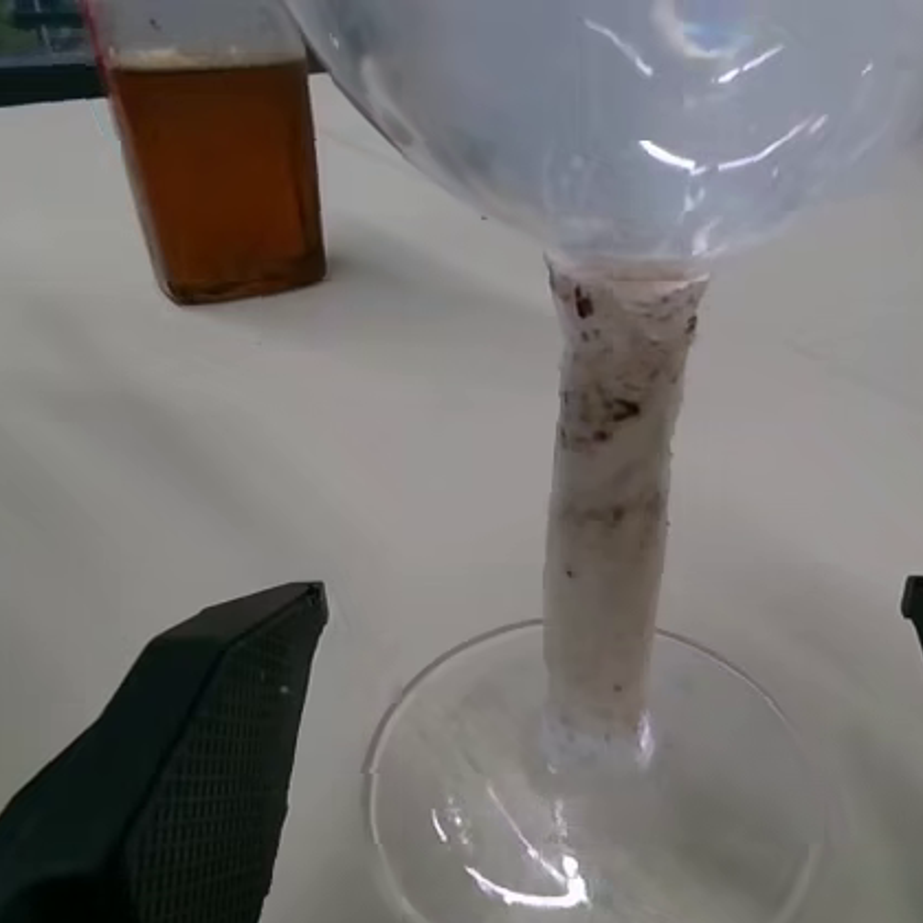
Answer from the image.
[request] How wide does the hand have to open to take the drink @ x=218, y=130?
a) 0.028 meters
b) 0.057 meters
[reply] b
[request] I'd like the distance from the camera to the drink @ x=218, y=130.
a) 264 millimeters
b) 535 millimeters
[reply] a
